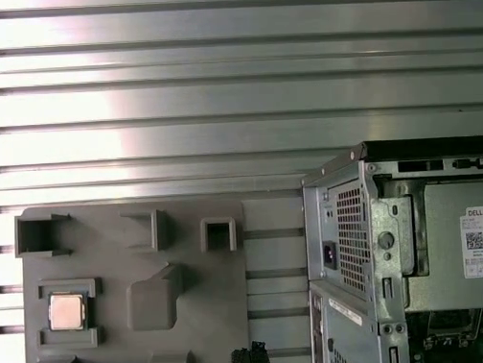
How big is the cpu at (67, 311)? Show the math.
Real span ≈ 3.5 cm
Edges: (67, 293), (67, 329)
Span in pixels = 329 - 293 = 36 px
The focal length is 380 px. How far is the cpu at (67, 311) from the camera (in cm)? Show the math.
Depth = focal length * real span / span in pixels = 380 * 3.5 / 36 = 36.9 cm
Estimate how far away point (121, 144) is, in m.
0.39
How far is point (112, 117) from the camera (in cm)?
38.6
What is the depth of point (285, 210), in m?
0.39
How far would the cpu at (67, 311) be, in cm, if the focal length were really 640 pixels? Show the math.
Depth = focal length * real span / span in pixels = 640 * 3.5 / 36 = 62.2 cm
